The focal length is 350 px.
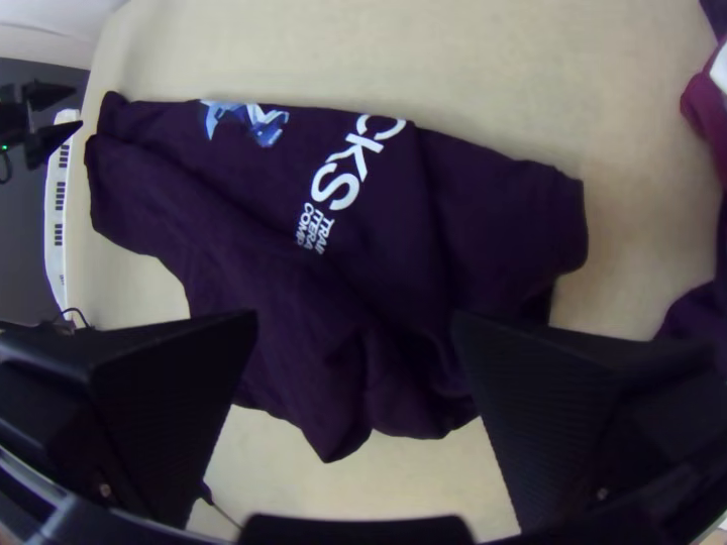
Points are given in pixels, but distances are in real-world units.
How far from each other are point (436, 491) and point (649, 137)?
27.1 centimetres

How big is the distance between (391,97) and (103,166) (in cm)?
39.1

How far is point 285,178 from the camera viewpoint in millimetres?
194

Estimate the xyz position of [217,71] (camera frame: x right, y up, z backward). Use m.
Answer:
(-0.141, 0.190, -0.270)

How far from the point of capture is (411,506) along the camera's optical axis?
0.235 meters

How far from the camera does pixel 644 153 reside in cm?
13.1

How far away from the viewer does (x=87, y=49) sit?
0.609 metres

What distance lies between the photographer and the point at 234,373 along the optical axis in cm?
9.2

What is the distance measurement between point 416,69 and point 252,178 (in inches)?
4.93

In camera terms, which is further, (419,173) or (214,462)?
(214,462)

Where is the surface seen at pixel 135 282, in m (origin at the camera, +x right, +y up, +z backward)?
(-0.307, -0.022, -0.397)

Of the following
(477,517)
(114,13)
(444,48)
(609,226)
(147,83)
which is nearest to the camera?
(609,226)

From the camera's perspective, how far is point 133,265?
39.3cm

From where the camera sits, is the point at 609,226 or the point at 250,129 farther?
the point at 250,129

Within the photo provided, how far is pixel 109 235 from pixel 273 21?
34.8 cm

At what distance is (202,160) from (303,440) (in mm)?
248

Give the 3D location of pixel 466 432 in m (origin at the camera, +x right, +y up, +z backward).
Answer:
(0.067, -0.107, -0.204)

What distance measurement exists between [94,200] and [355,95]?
1.341ft

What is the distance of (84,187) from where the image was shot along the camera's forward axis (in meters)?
0.502

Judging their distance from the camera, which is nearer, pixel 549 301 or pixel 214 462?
pixel 549 301

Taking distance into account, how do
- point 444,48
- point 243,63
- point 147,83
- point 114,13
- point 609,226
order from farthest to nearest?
point 114,13 → point 147,83 → point 243,63 → point 444,48 → point 609,226

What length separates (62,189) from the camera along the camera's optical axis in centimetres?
58.9

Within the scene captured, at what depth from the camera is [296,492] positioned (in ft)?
0.982
